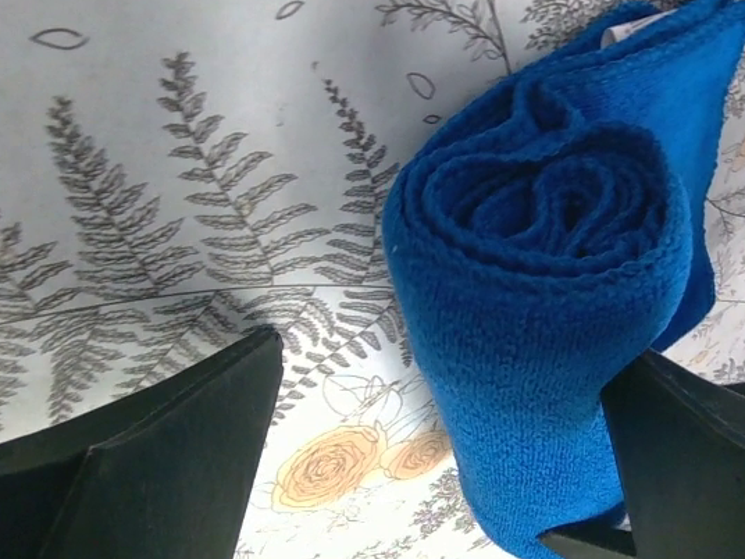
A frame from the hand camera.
Input: Give the depth of the blue towel @ (x=544, y=228) relative to the camera. Round it.
Output: 5 in
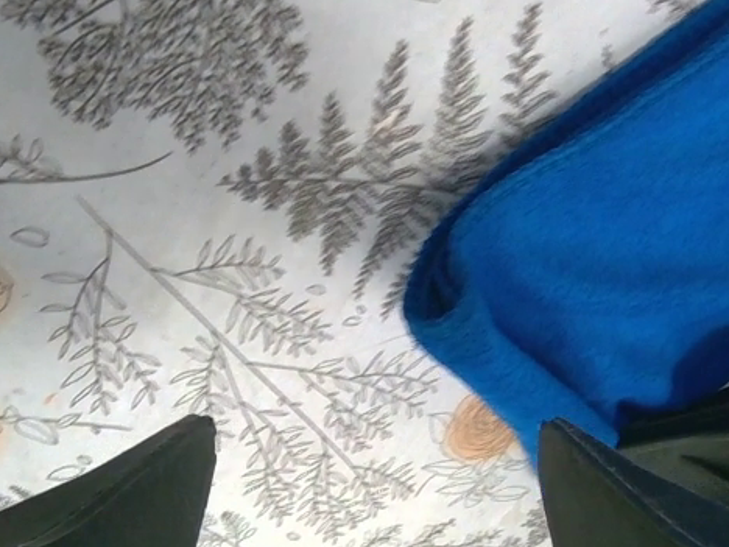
Input: Give the depth of the royal blue towel @ (x=720, y=192) relative to the camera. Round it.
Output: 8 in
